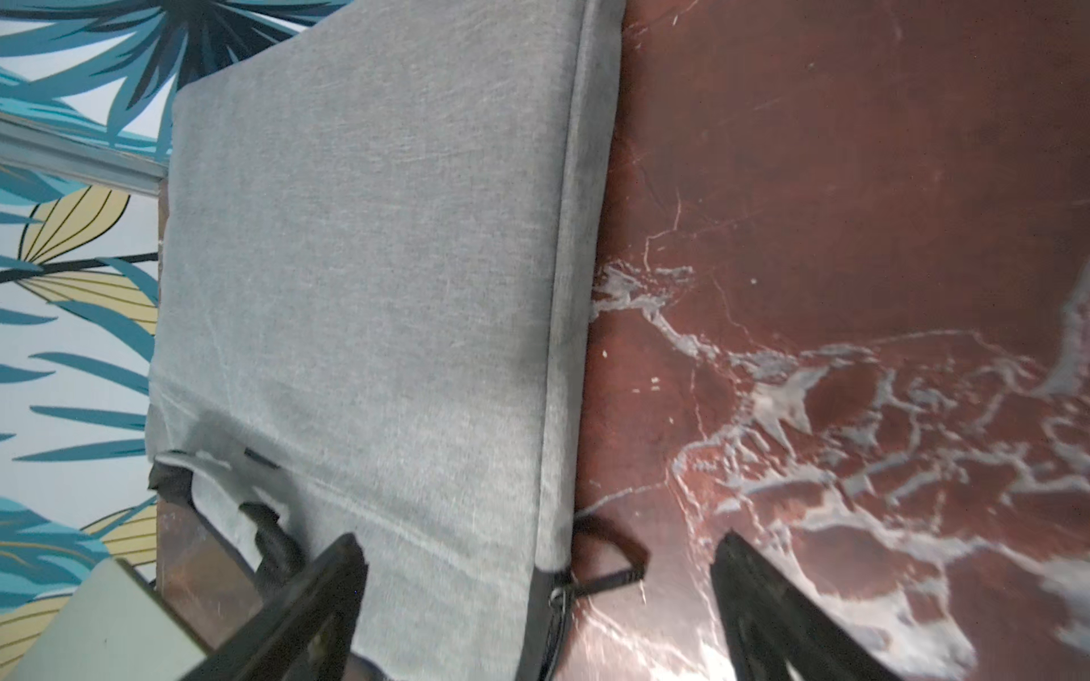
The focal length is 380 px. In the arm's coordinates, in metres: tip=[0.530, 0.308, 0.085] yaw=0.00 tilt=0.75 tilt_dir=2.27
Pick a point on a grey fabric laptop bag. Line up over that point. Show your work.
Grey fabric laptop bag: at (388, 162)
Spot straight below the gripper: (622, 489)
Error right in the picture ≈ -0.094 m
Error up in the picture ≈ 0.130 m
Picture right, in the arm's axes = (cos(yaw), sin(yaw)) = (cos(0.00), sin(0.00)) = (1.000, 0.000)
Picture up, in the arm's axes = (-sin(yaw), cos(yaw)) = (0.000, 1.000)
Move = error right · picture right + error up · picture up = -0.094 · (1.000, 0.000) + 0.130 · (0.000, 1.000) = (-0.094, 0.130) m
Goal = tip + move = (0.530, 0.308) + (-0.094, 0.130) = (0.436, 0.438) m
Length of the move = √((-0.094)² + 0.130²) = 0.160 m
Lined up before moving (within 0.02 m)? 0.160 ≥ 0.02, so no
